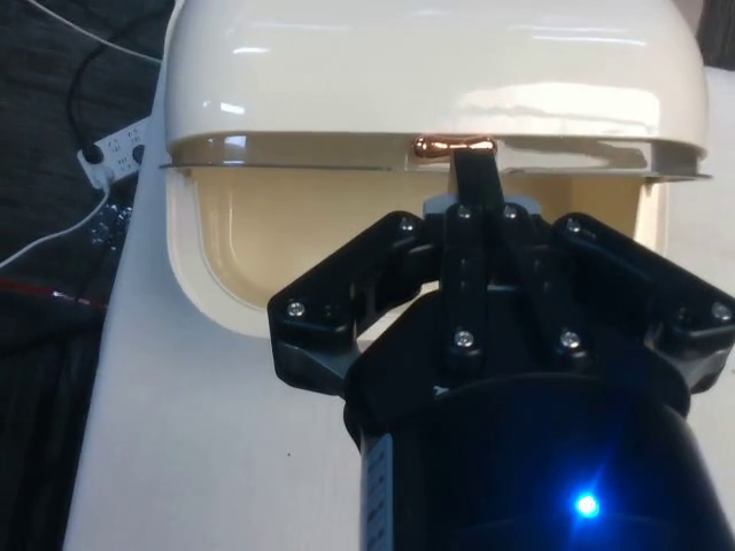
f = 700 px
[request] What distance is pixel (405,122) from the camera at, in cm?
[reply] 35.4 cm
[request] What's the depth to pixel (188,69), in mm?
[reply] 367 mm
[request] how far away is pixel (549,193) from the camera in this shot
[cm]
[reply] 59.7 cm
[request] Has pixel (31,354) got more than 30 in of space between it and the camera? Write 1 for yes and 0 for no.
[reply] 1
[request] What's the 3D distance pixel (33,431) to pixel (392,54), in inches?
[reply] 47.4 in
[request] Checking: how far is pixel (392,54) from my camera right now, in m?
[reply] 0.356 m
